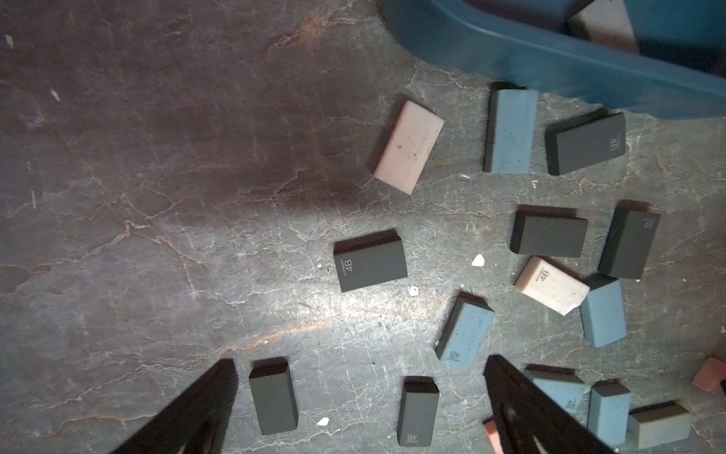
- After the dark grey eraser seen at 270,382 and the blue eraser seen at 601,308 trade places, the dark grey eraser seen at 270,382 ends up on which side of where it started in the image, right or left? Return JSON.
- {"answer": "right"}
- To shift a digital zoom from framing the dark grey eraser seen at 270,382 to framing the blue eraser seen at 601,308, which horizontal direction must the view pan in the image, left or right? Return JSON.
- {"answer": "right"}
- If the items were listed from top to bottom as they appear in the image, would the dark grey eraser seen at 270,382 come after the blue eraser seen at 601,308? Return JSON.
- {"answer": "yes"}
